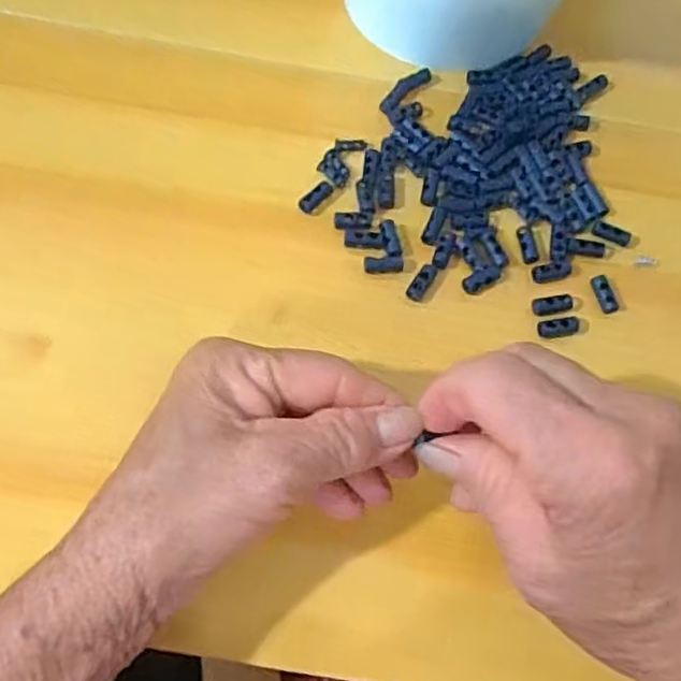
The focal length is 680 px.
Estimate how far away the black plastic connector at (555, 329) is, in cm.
31.4
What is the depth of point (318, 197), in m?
0.327
